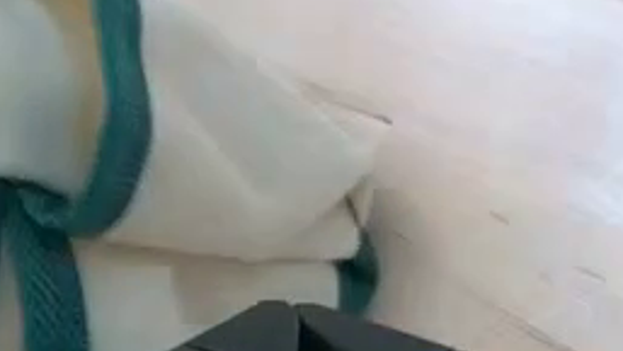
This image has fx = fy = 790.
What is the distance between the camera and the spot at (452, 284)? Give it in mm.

180 millimetres.

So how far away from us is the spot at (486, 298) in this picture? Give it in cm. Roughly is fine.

18 centimetres.

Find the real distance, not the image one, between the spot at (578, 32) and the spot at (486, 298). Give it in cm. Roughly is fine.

6 centimetres.

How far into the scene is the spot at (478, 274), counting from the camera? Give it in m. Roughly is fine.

0.18 metres.

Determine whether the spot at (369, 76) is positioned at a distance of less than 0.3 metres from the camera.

Yes.

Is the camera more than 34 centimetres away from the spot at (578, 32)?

No.

